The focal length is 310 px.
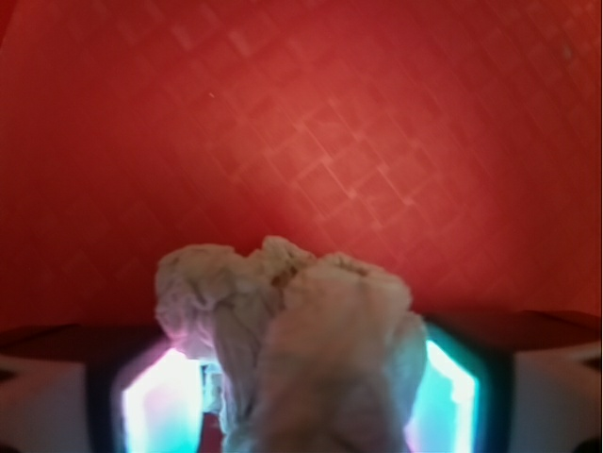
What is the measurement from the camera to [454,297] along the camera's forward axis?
8.2cm

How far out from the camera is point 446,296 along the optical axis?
0.267ft

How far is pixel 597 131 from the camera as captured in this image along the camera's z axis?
8.0 centimetres
